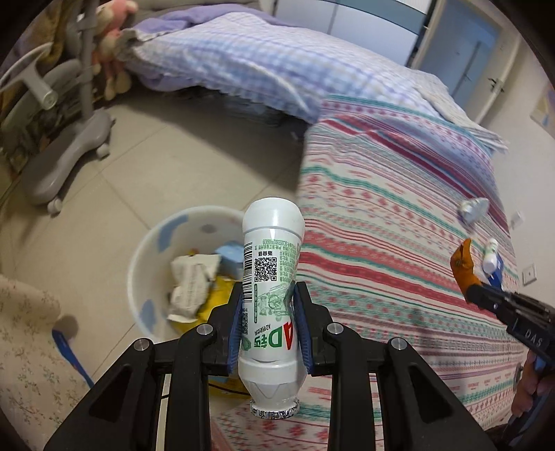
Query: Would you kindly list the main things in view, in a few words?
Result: Bottles, grippers, round container, striped cloth, bed, stuffed toy
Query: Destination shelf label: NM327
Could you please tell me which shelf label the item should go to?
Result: The item should go to the shelf labelled NM327.
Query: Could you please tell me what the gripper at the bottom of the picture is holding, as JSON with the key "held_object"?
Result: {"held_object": "white bottle"}
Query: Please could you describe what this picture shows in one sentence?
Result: In a bedroom, a black gripper holds up a white bottle beside a striped cloth and a round white container, while a second gripper at the right holds an orange item.
Query: What's nearer the camera in this picture, the white drink bottle located at [271, 274] or the surface at [412, 226]?
Result: The white drink bottle located at [271, 274].
Query: Camera-to-checked quilt located at [243, 59] range in cm? No need to be exact.
Result: Roughly 47 centimeters.
